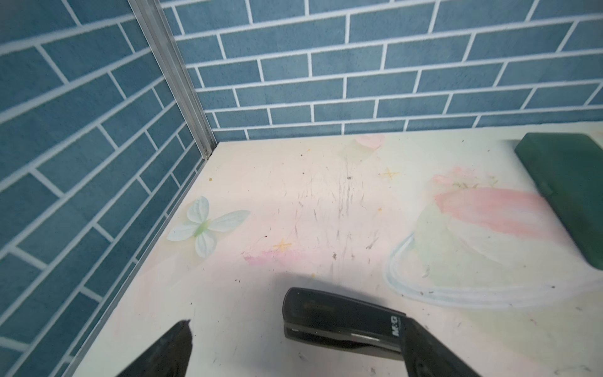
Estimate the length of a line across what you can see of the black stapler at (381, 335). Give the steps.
True size ≈ 4.1 cm
Opposite edges: (375, 356), (390, 309)
Size in pixels = √((390 - 375)² + (356 - 309)²) = 49 px
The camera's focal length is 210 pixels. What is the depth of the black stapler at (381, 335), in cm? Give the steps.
Depth = focal length · true size / size in pixels = 210 · 4.1 / 49 = 17.6 cm
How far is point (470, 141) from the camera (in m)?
0.35
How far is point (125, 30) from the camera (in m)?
0.32
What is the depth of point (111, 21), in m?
0.30
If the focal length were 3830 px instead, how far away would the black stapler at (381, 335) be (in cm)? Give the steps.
Depth = focal length · true size / size in pixels = 3830 · 4.1 / 49 = 320.5 cm
